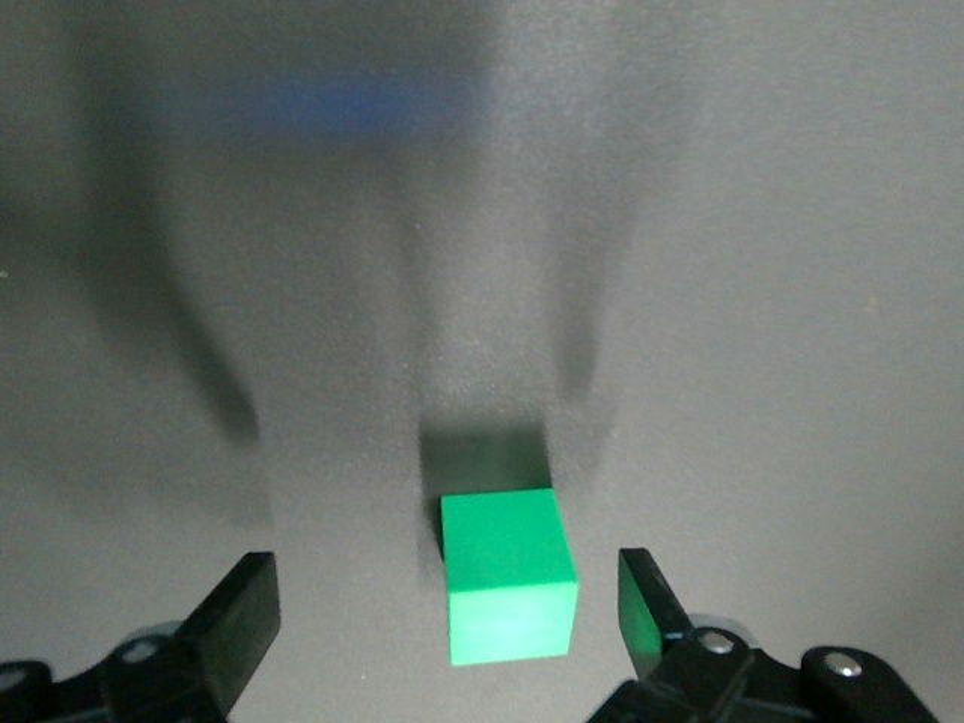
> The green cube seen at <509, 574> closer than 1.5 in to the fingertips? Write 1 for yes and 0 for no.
1
